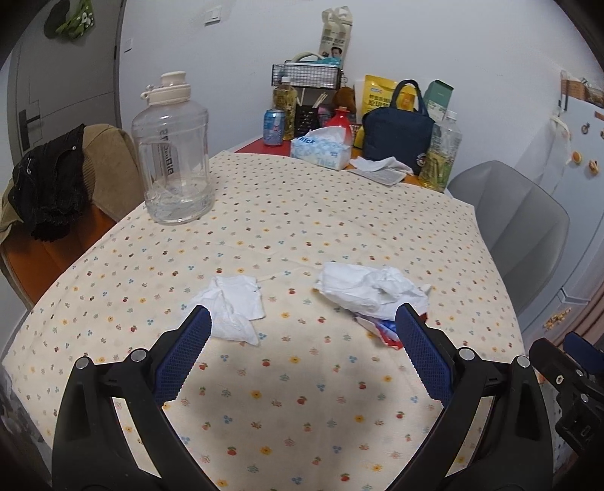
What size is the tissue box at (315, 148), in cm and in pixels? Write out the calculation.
Physical size ≈ 15.0 cm
Endpoints: (290, 148), (350, 148)
Size in pixels = 350 - 290 = 60 px
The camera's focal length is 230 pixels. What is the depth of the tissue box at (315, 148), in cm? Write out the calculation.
Depth = focal length * physical size / size in pixels = 230 * 15.0 / 60 = 57.5 cm
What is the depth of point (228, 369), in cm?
17.2
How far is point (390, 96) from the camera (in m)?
0.643
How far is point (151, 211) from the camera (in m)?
0.309
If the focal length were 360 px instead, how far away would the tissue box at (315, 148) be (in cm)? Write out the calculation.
Depth = focal length * physical size / size in pixels = 360 * 15.0 / 60 = 90.0 cm
